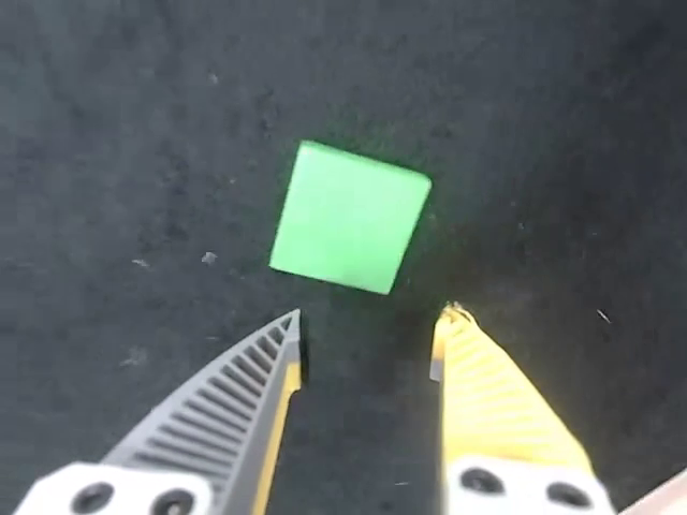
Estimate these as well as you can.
Say the depth of the green square at (351, 218).
Answer: 130 millimeters
What is the distance between the camera and the surface at (397, 397)?
Answer: 166 millimeters
How far away from the viewer does the surface at (339, 285) sit?
Answer: 148 millimeters
Estimate how far from the lens the surface at (217, 274) is.
Answer: 145 millimeters
Give the 3D distance separating the green square at (351, 218) and the surface at (275, 121).
Answer: 32 millimeters
What's the z-distance of the surface at (44, 399) from the camera?
Answer: 165 millimeters
Let me know the depth of the surface at (613, 313).
Answer: 155 millimeters
I want to know how far the surface at (339, 285) is from the surface at (217, 274).
Answer: 37 millimeters
